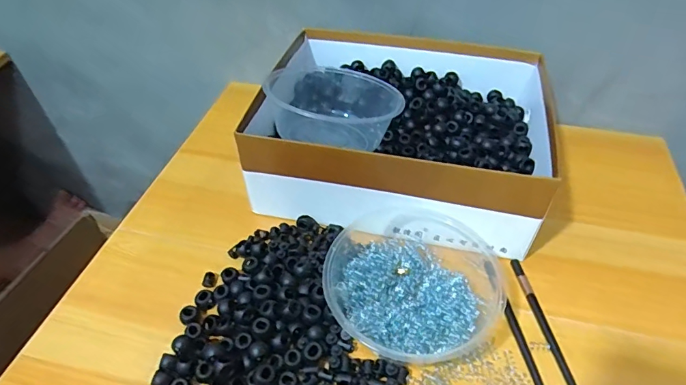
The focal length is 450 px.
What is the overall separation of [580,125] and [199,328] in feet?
1.72

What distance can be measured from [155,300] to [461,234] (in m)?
0.31

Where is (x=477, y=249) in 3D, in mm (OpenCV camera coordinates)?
(133, 56, 441)

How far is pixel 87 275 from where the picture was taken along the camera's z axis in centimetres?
44.3

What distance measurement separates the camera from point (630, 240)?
1.517 ft

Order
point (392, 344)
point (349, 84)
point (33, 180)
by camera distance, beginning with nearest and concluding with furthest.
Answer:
1. point (392, 344)
2. point (349, 84)
3. point (33, 180)

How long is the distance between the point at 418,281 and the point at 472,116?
22.4 cm

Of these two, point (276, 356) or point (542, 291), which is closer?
point (276, 356)

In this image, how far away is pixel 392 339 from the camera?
1.156 ft

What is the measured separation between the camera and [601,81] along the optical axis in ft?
1.84

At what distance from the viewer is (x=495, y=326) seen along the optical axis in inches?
15.41

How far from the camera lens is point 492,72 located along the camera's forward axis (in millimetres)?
543

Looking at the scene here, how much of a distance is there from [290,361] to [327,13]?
411 millimetres

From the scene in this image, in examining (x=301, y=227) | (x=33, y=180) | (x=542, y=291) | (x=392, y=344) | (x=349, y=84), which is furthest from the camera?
(x=33, y=180)

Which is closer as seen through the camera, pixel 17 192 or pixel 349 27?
pixel 349 27

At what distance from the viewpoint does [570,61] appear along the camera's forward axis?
55.0cm

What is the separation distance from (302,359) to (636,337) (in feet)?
0.93

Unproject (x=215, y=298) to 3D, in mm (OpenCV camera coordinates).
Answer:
(-116, 97, 408)

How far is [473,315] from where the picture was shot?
1.213ft

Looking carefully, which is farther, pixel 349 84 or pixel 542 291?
pixel 349 84

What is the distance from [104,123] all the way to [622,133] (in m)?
0.86

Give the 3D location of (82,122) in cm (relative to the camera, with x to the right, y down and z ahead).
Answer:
(-50.1, -13.4, 85.8)

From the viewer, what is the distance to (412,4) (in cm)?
53.4
